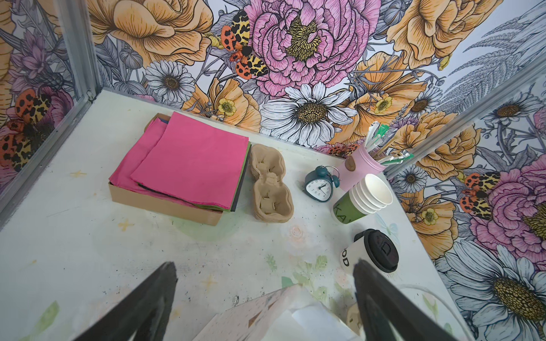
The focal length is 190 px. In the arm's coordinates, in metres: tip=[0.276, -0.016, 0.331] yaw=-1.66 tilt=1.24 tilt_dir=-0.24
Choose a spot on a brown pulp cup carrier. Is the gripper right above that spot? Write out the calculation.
Brown pulp cup carrier: at (273, 206)
Spot straight below the gripper: (183, 330)
Gap right in the picture ≈ 0.160 m
Gap up in the picture ≈ 0.237 m
Picture right, in the arm's axes = (cos(yaw), sin(yaw)) = (cos(-1.66), sin(-1.66)) = (-0.089, -0.996)
Picture up, in the arm's axes = (-sin(yaw), cos(yaw)) = (0.996, -0.089)
Move = gap right * picture right + gap up * picture up = 0.160 * (-0.089, -0.996) + 0.237 * (0.996, -0.089) = (0.222, -0.180) m
New position = tip + move = (0.276, -0.016) + (0.222, -0.180) = (0.498, -0.196) m
Length of the move = sqrt(0.222^2 + (-0.180)^2) = 0.286 m
Lined up (within 0.02 m)? 0.286 >= 0.02, so no
